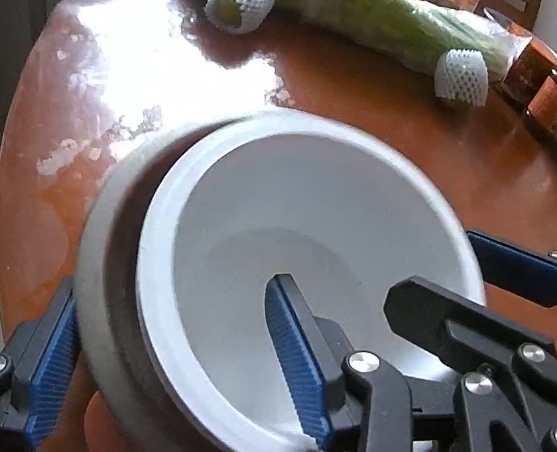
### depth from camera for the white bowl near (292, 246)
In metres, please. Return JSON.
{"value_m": 0.174}

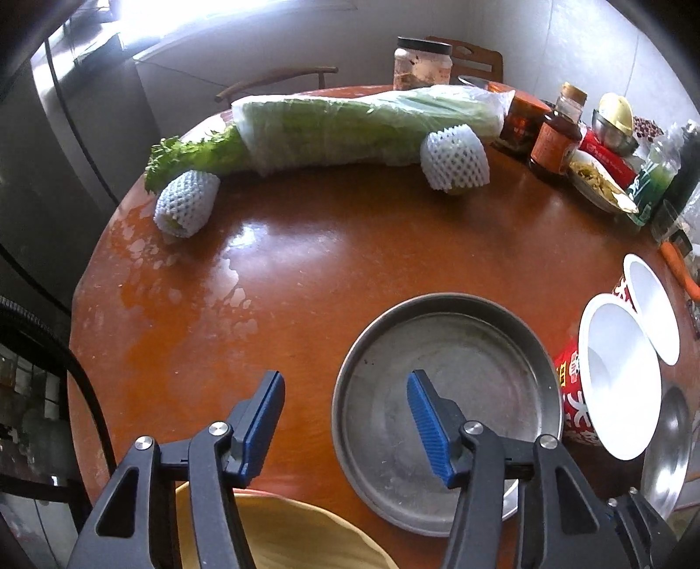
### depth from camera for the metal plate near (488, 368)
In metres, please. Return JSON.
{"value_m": 0.150}

